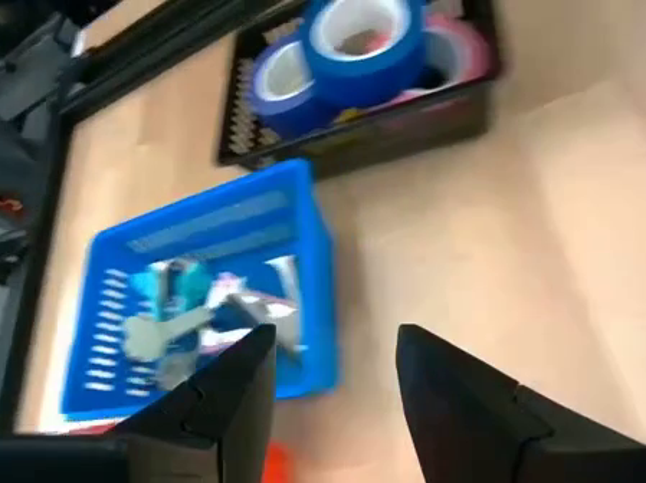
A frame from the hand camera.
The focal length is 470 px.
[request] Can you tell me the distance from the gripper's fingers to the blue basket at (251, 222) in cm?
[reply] 16.4cm
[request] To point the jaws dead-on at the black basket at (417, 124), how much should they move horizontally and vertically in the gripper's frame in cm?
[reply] right: 5.3cm; up: 4.1cm
